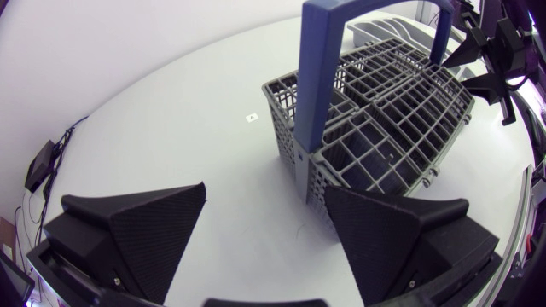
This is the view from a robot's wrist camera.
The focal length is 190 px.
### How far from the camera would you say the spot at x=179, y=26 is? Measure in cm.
46.3

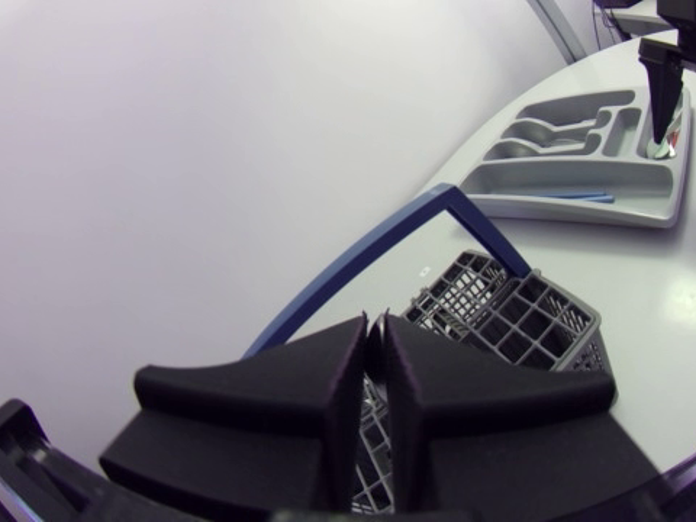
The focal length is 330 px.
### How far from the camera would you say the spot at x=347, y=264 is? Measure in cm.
15.8

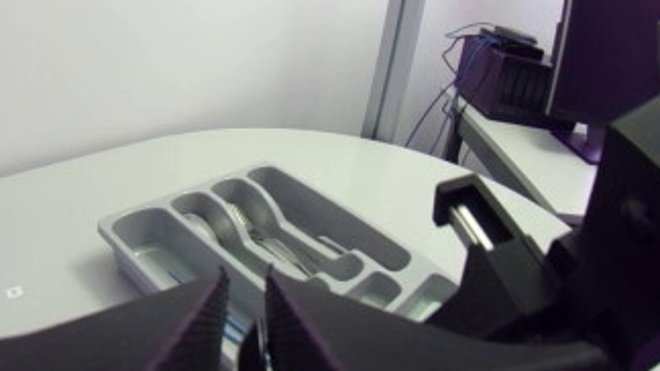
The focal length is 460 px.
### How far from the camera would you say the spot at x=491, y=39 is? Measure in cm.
125.8

